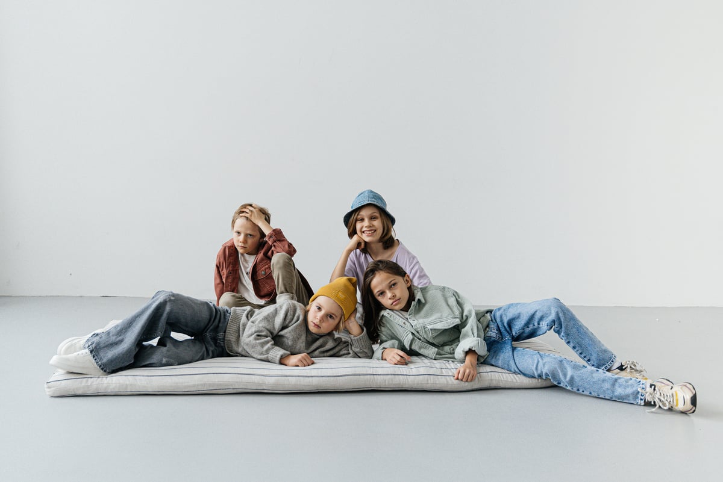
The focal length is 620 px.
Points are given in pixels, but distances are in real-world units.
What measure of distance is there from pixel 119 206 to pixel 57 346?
1881 mm

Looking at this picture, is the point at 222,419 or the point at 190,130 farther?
the point at 190,130

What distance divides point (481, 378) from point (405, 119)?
9.13 feet

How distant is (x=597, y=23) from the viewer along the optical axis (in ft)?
15.9

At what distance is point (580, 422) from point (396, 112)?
3.20 metres

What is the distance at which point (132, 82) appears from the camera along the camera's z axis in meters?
4.79

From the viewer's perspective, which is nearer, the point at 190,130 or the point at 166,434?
the point at 166,434

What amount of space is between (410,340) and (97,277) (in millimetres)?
3180

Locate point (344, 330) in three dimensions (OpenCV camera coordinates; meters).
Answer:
(-0.08, 0.41, 2.84)

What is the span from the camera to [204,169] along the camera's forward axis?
4828mm

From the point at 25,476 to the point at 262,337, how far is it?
1.13m

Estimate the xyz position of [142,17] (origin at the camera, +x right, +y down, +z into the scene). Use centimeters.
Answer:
(-169, -172, 475)

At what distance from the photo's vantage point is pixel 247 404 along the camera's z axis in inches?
90.8

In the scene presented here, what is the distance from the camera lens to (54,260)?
4.88 metres

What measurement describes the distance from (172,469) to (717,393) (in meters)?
2.14

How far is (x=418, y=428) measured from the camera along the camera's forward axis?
209cm

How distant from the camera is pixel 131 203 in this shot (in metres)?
4.85

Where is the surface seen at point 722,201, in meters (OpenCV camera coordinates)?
(2.86, -0.31, 4.89)

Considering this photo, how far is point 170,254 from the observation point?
4.89 meters

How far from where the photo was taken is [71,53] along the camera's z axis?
475 cm
